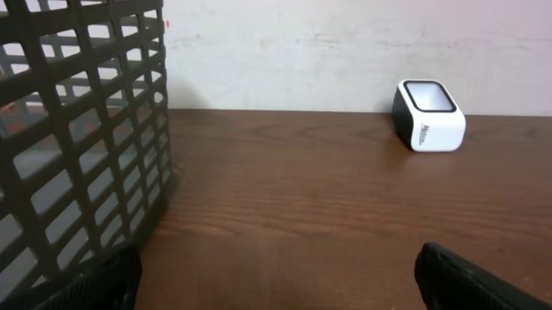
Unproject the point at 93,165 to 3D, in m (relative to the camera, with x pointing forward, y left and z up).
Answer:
(0.195, 0.124, -0.007)

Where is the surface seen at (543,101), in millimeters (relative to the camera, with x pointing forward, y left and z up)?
(606, -566, 112)

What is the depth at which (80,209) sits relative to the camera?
0.616 ft

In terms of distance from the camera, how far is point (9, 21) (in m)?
0.123

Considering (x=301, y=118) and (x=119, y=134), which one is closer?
(x=119, y=134)

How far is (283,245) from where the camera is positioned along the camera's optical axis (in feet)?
1.027

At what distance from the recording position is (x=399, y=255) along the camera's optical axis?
30.4cm

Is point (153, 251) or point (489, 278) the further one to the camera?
point (153, 251)

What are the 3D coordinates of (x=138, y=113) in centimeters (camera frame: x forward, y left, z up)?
(24.9, 11.8, 3.6)

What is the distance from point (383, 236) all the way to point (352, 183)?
0.099 m

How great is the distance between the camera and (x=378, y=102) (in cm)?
61.0

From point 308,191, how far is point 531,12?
0.533 meters

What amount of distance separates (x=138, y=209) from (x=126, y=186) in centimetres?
3.0

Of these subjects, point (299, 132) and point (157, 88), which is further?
point (299, 132)

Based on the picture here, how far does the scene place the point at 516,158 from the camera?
47.1cm

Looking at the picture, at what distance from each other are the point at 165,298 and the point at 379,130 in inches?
17.72

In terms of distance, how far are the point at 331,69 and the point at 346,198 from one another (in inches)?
11.74

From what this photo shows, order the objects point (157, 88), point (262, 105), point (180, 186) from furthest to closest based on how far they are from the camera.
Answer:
point (262, 105) → point (180, 186) → point (157, 88)

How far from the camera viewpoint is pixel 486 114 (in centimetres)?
62.2

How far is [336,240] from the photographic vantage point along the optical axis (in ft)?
1.051

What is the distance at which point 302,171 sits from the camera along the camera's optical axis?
16.93 inches

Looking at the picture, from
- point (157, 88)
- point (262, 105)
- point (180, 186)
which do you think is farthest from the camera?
point (262, 105)

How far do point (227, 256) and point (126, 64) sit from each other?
202mm
